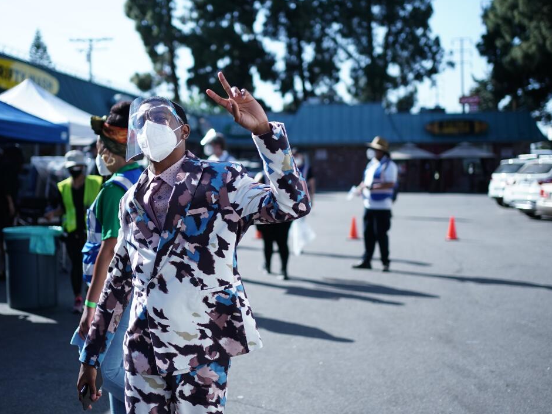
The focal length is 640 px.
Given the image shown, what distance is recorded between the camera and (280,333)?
6381mm

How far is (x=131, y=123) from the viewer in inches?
101

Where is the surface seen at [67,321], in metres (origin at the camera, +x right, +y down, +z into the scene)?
(-2.23, 1.23, 6.81)

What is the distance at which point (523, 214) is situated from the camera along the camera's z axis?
21.2 meters

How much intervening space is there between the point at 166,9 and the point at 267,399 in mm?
41864

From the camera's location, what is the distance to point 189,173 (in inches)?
94.8

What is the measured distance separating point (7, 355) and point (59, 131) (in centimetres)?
604

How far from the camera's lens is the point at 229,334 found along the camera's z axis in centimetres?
237

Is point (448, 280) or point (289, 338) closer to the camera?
point (289, 338)

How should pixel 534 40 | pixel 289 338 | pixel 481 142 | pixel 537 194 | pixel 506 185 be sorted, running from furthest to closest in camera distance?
1. pixel 481 142
2. pixel 534 40
3. pixel 506 185
4. pixel 537 194
5. pixel 289 338

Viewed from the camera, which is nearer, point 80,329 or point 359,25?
point 80,329

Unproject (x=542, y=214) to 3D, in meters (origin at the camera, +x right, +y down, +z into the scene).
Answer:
(6.85, 0.19, 16.57)

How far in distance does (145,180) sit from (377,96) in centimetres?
4882

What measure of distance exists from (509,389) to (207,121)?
37.1 m

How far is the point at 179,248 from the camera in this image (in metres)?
2.36

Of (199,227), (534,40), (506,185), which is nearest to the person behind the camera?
(199,227)

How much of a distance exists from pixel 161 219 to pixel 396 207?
24.0 meters

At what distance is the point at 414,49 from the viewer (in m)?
48.8

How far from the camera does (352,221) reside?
14.4 metres

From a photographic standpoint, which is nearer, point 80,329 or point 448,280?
point 80,329

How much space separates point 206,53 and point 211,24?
243 centimetres

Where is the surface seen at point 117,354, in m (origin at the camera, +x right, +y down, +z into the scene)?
(-0.73, 0.67, 2.91)

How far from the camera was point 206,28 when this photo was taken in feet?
142
